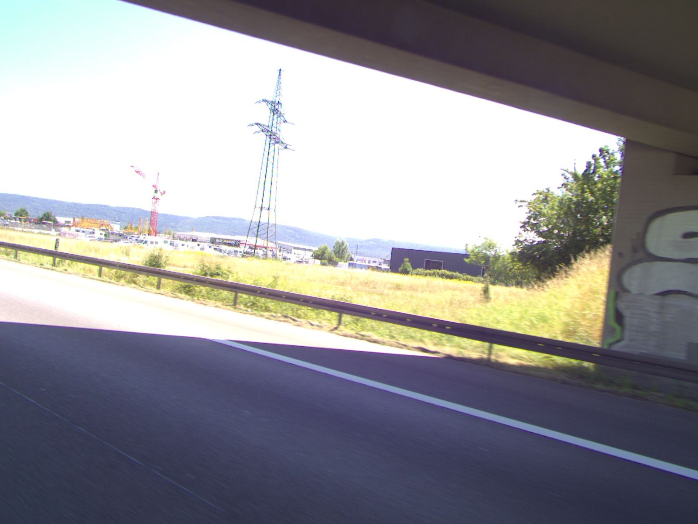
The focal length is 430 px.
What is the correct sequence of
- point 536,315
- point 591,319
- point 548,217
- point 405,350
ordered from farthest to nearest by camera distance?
point 548,217 > point 536,315 > point 591,319 > point 405,350

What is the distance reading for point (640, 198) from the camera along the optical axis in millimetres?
10551

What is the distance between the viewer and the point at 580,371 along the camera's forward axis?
9.80 m

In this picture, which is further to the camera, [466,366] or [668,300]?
[668,300]

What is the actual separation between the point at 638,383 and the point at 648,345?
1.26 meters

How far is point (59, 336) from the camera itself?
6606mm

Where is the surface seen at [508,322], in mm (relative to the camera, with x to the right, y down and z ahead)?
(5169, 1873, 13771)

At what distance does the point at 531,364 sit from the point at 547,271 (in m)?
16.4

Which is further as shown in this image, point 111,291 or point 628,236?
point 111,291

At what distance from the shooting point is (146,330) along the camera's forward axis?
8059 millimetres

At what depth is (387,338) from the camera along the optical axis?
1233 centimetres

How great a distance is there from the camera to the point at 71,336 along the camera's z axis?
6.73 meters

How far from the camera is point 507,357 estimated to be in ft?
34.6

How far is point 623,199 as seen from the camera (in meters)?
10.7

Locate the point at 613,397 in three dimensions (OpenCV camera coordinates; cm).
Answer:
(463, 228, 734)

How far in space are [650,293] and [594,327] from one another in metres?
1.87

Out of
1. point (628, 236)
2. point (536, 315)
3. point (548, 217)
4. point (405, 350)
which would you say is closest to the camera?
point (405, 350)

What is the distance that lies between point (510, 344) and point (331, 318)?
614 centimetres

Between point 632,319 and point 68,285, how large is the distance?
53.5ft

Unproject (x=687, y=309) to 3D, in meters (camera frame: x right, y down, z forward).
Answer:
(7.96, 1.09, 9.87)

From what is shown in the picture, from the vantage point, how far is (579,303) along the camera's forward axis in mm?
12699

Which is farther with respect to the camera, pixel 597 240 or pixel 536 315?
pixel 597 240

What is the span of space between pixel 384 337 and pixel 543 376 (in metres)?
4.88
